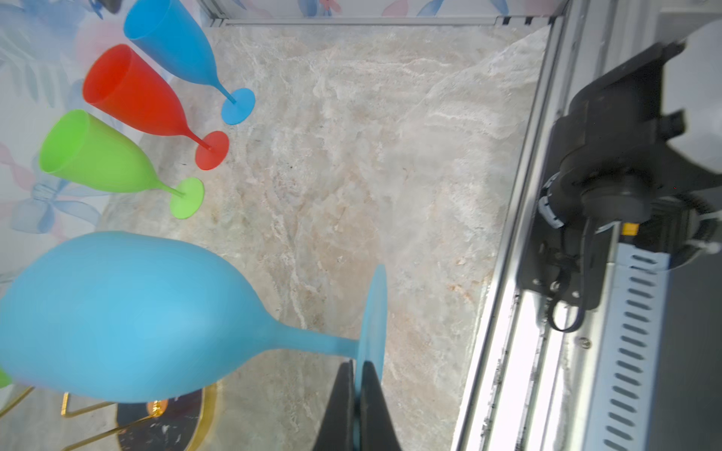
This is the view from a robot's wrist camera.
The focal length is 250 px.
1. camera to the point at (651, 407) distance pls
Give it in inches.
Estimated at 9 in.
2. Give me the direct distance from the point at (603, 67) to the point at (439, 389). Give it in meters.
Roughly 0.41 m.
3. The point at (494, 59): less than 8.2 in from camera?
No
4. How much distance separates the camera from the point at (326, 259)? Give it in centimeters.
Around 35 cm.
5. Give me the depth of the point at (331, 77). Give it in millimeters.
The depth is 433 mm.
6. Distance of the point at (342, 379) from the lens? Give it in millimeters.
82 mm, roughly.
